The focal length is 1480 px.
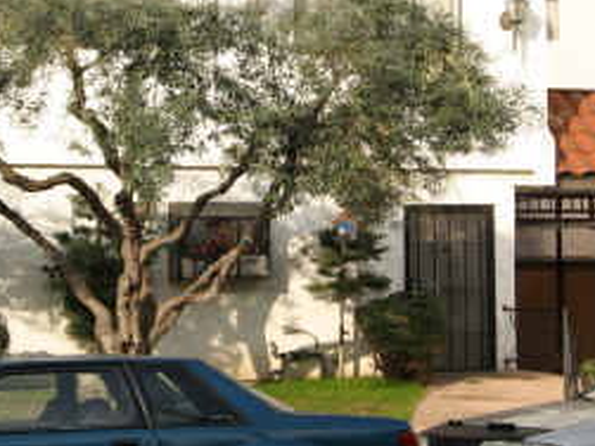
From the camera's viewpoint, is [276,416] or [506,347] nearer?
[276,416]

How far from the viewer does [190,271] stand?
17.3 meters

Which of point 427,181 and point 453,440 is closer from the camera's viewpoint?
point 453,440

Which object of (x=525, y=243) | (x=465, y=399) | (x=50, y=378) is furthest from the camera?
(x=525, y=243)

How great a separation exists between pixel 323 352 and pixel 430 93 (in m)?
5.44

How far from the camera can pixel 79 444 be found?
8247 mm

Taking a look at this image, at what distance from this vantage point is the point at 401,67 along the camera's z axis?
41.9 feet

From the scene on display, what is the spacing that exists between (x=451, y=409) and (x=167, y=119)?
4902 mm

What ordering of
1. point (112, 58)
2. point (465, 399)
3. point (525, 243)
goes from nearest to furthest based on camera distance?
point (112, 58)
point (465, 399)
point (525, 243)

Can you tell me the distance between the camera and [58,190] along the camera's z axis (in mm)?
16546

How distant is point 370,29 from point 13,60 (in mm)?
3158

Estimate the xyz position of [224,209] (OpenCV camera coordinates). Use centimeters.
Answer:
(-85, -15, 1714)

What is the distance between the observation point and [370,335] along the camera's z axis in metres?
17.2

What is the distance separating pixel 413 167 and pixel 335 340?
4.61 m

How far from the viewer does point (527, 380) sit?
58.8ft

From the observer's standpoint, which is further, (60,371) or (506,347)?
(506,347)

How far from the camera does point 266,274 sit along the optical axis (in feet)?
57.5

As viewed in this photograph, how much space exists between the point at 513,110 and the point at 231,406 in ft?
19.5

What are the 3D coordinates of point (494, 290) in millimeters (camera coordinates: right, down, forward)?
(2456, 843, 18882)

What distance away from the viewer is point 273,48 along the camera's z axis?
1302 centimetres

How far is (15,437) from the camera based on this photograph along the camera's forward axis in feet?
26.8

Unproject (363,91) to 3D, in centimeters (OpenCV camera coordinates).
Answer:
(57, -114, 1287)

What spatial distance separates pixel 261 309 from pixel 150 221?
1.82 metres
